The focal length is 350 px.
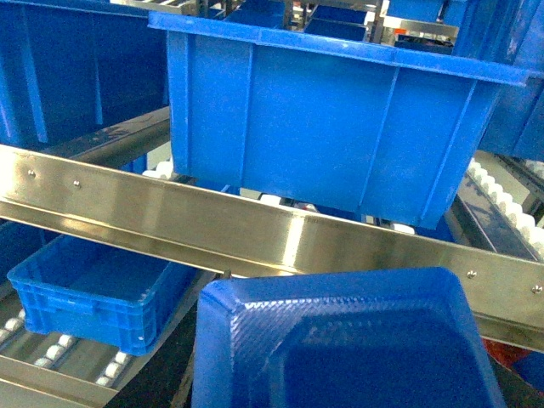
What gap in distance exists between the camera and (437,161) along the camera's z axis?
333mm

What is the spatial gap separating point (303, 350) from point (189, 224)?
0.303m

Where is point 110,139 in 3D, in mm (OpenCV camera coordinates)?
(-211, -92, 433)

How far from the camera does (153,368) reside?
0.235 feet

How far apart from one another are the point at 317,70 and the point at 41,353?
0.872 metres

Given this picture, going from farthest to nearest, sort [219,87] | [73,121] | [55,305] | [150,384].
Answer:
1. [55,305]
2. [73,121]
3. [219,87]
4. [150,384]

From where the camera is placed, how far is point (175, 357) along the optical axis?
7.5cm

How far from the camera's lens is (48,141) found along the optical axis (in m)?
0.414

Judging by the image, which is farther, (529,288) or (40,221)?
(40,221)

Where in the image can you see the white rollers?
(497, 200)

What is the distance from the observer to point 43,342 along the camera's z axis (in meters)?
0.807

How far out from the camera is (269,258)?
13.83 inches

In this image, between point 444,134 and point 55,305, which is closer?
point 444,134

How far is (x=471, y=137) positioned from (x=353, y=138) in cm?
10.8

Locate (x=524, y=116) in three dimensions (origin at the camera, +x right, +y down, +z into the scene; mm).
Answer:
(489, -190, 676)

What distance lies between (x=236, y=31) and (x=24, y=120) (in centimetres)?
27.3

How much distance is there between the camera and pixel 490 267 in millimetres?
308

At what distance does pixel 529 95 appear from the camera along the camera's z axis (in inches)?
25.82
